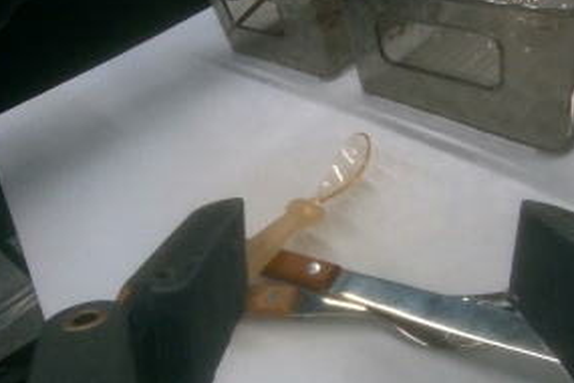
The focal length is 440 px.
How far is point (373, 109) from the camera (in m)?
0.296
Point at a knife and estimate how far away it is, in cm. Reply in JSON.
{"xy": [474, 321], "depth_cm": 16.3}
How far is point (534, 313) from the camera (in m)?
0.093
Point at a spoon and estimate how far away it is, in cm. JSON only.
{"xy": [307, 212], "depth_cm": 21.1}
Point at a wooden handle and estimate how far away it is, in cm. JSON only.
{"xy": [313, 273], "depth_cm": 19.3}
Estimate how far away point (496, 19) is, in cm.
19.6
